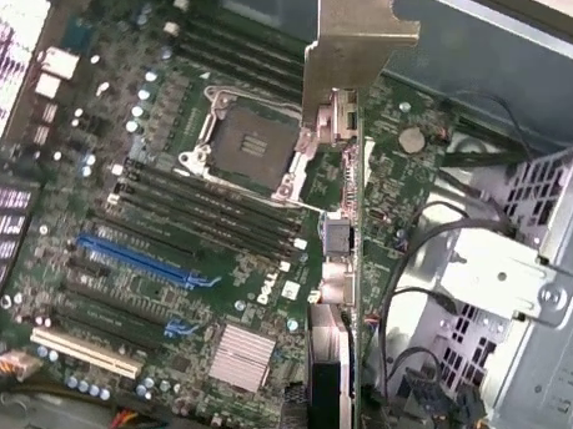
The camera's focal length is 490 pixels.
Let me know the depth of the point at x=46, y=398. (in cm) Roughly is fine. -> about 37 cm
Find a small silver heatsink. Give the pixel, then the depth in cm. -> x=241, y=357, 38 cm
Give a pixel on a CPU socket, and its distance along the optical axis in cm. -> x=249, y=135, 39 cm
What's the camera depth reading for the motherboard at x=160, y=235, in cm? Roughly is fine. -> about 39 cm
